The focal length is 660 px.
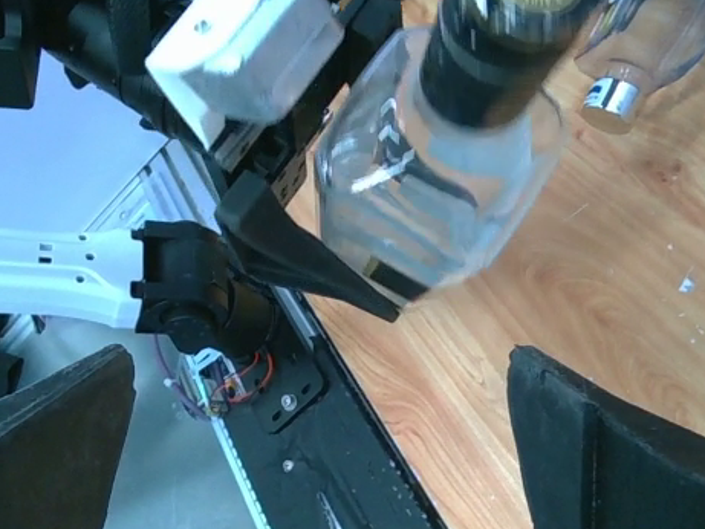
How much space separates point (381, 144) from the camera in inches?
7.98

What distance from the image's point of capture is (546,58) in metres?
0.13

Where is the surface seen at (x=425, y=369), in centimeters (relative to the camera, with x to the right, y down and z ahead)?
(5.6, 8.0, 50.2)

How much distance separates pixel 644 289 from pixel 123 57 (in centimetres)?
34.8

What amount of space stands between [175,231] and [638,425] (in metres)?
0.45

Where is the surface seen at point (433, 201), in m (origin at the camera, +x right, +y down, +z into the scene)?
(0.025, -0.020, 0.208)

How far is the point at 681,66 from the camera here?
395mm

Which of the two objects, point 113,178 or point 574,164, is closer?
point 574,164

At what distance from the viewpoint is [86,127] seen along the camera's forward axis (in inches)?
28.98

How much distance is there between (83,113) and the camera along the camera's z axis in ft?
2.38

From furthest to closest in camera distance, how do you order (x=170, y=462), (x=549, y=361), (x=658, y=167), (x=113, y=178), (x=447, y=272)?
(x=113, y=178)
(x=170, y=462)
(x=658, y=167)
(x=447, y=272)
(x=549, y=361)

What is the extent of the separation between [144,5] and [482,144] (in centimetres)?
15.7

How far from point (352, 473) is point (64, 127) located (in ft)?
1.63

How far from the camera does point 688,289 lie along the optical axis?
16.63 inches

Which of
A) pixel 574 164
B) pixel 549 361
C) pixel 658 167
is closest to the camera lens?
pixel 549 361

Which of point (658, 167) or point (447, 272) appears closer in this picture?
point (447, 272)

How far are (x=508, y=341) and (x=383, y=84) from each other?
0.31m

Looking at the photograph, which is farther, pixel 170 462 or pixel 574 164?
pixel 170 462

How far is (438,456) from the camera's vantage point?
47.2cm

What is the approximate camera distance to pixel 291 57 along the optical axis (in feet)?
0.66

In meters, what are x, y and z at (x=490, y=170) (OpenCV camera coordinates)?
(0.041, -0.028, 0.195)

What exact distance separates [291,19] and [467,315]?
343 mm

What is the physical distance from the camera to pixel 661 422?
98 mm
